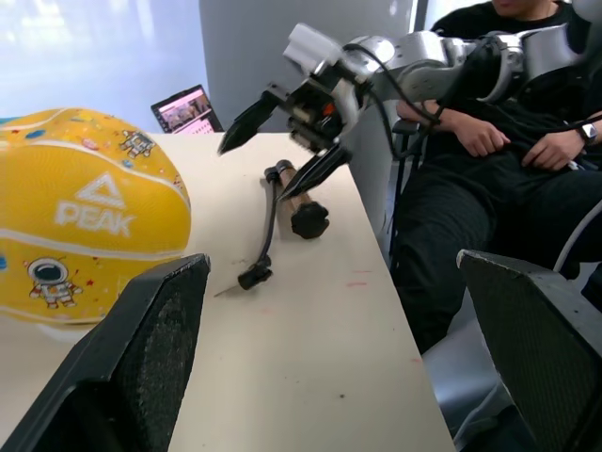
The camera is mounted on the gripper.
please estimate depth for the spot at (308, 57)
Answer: Roughly 0.311 m from the viewpoint.
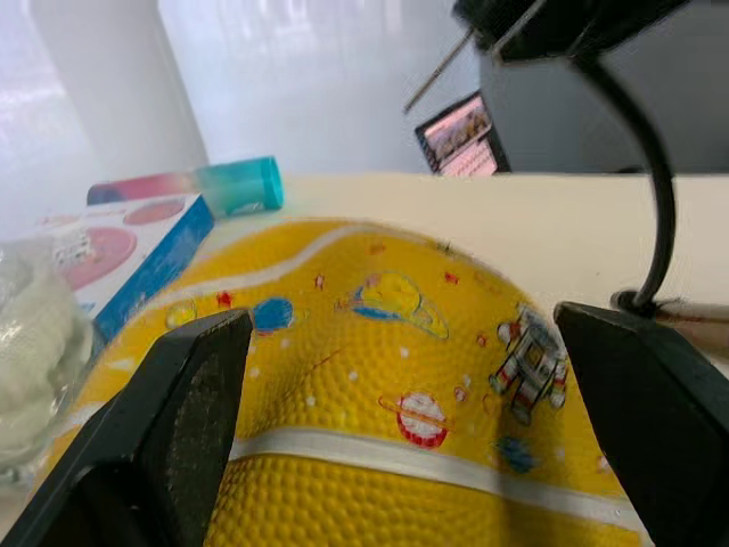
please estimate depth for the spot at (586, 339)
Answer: Roughly 0.091 m from the viewpoint.
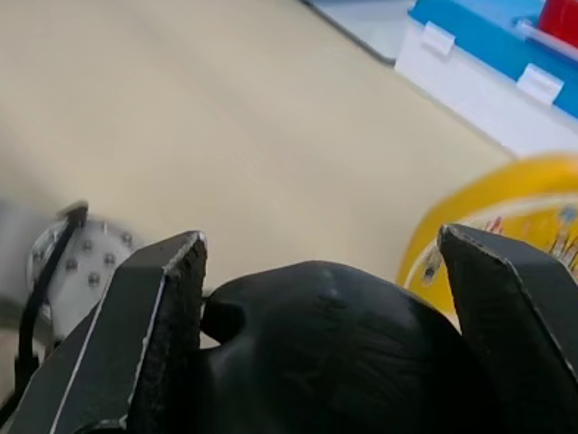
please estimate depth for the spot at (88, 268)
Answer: Roughly 0.265 m from the viewpoint.
